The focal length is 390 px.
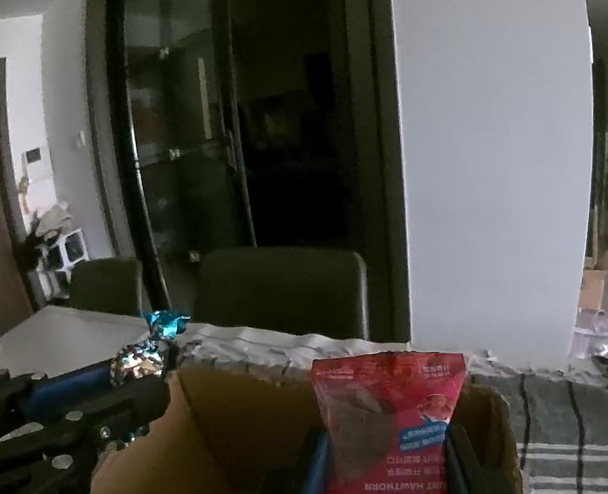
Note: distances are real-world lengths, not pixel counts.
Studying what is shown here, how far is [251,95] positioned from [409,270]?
3.130 ft

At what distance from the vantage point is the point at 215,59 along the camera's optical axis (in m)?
1.528

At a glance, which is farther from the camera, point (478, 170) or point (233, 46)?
point (233, 46)

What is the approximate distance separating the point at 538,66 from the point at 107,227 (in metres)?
2.054

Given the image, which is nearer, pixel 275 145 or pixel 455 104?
pixel 455 104

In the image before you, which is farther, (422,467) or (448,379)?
(448,379)

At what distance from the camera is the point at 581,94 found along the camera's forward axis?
2.944 ft

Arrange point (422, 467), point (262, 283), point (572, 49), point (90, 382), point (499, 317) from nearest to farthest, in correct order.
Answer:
point (422, 467)
point (90, 382)
point (262, 283)
point (572, 49)
point (499, 317)

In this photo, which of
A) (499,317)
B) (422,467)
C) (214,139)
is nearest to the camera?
(422,467)

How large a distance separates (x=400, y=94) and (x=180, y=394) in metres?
1.118

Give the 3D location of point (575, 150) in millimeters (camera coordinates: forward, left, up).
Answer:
(955, -776, 337)

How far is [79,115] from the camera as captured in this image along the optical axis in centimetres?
184.3

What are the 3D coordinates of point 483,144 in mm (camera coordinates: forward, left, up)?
(1082, -521, 333)

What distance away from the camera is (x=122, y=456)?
0.679ft

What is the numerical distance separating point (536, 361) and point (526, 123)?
2.813ft

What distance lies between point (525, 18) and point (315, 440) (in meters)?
1.271

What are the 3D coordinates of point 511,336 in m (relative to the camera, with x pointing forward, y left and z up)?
(1.212, -0.723, -0.296)

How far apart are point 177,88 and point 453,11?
120.9cm

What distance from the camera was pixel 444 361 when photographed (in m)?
0.125

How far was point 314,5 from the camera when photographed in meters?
1.353

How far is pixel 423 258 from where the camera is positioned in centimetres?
127.6

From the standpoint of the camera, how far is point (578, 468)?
0.851 ft

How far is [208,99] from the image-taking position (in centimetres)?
161.2
